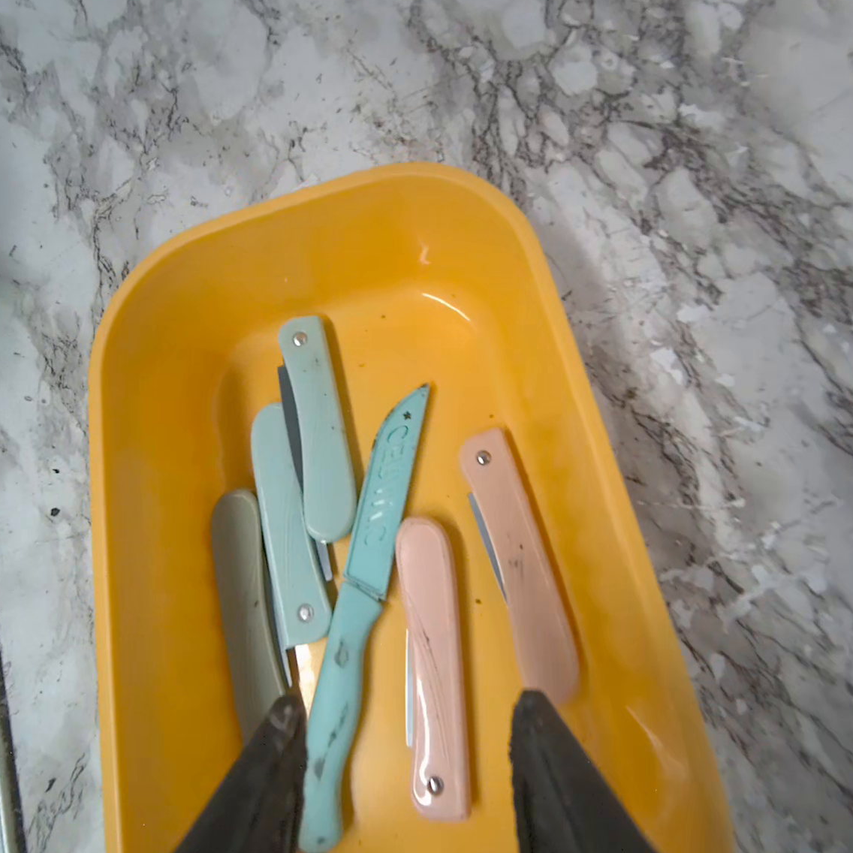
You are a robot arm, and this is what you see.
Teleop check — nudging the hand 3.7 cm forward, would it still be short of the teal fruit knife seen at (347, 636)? yes
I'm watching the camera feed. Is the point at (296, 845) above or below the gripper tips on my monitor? below
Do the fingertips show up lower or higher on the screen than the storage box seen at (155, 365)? lower
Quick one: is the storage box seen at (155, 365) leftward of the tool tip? yes
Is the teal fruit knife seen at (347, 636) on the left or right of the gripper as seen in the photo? left
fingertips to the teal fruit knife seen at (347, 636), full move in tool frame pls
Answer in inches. 0.8 in left; 2.6 in down; 3.2 in forward
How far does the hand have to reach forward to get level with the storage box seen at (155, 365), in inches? approx. 5.3 in
